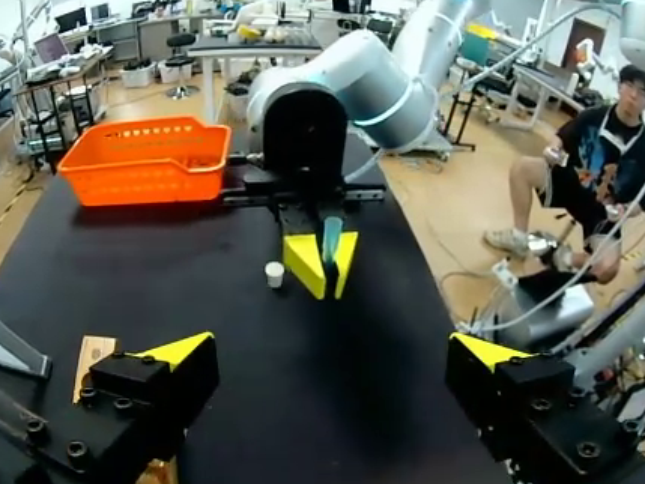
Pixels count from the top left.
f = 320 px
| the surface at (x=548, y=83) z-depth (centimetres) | 235 |
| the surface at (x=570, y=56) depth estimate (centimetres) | 408 |
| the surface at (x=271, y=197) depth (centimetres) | 25 |
